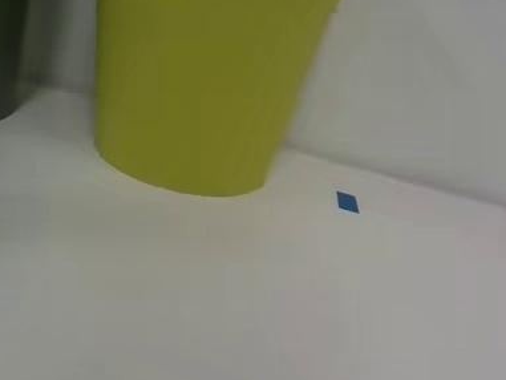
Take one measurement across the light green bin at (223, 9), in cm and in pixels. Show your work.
True span ≈ 16.8 cm
Edge pixels: (97, 17), (328, 21)
Span in pixels = √((328 − 97)² + (21 − 17)²) = 231 px
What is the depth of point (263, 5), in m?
0.331
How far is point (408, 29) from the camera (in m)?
0.489
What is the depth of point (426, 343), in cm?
32.4
